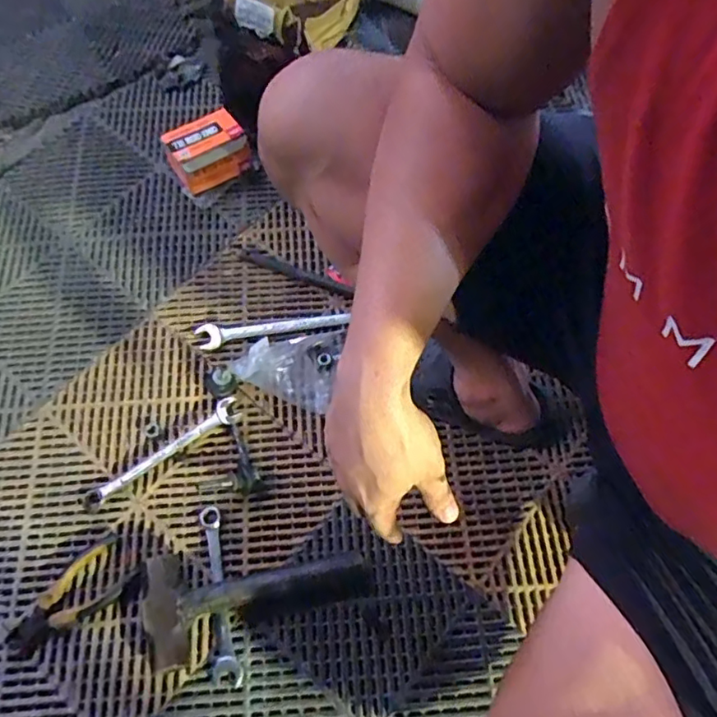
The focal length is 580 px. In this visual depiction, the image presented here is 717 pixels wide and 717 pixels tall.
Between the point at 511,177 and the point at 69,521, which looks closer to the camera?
the point at 511,177

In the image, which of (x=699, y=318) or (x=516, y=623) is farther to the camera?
(x=516, y=623)

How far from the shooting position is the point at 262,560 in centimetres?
73.1

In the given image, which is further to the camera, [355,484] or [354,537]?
[354,537]

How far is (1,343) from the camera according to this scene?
0.841 meters

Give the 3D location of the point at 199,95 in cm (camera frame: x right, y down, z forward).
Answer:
(-29.4, -48.5, 105.5)

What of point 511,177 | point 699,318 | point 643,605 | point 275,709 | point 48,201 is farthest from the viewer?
point 48,201

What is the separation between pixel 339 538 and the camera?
74.4 cm

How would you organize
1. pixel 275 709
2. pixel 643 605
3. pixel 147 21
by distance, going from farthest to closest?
pixel 147 21, pixel 275 709, pixel 643 605

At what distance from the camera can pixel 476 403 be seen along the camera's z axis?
72.2 centimetres

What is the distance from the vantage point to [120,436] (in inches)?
31.28

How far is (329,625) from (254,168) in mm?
703

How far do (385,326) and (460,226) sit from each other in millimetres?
89

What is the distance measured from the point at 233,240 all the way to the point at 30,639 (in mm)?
603

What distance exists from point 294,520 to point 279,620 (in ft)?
0.387

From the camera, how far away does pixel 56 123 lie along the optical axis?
1.026 meters

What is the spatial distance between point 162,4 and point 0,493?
3.289 feet

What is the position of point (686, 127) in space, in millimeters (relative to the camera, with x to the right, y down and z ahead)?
(117, -82, 206)

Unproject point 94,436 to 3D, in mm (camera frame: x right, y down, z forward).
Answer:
(-363, 107, 791)

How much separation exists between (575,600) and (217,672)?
43.1cm

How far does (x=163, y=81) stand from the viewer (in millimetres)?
1050

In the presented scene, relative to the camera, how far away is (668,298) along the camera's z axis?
26.3 centimetres

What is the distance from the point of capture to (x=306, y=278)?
90.2 centimetres
